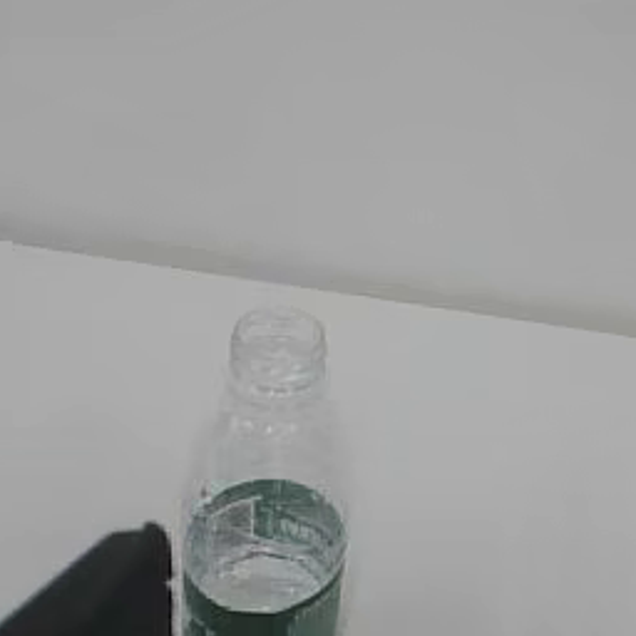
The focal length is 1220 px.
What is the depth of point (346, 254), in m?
0.715
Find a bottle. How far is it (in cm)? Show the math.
Position in the image: (267, 510)
Endpoints: (186, 520), (343, 529)
Apparent span = √((343 - 186)² + (529 - 520)²) = 157 px
Physical span ≈ 5.2 cm
Depth = focal length × physical span / apparent span = 1220 × 5.2 / 157 = 40.4 cm
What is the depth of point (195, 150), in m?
0.678
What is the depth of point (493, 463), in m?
0.603
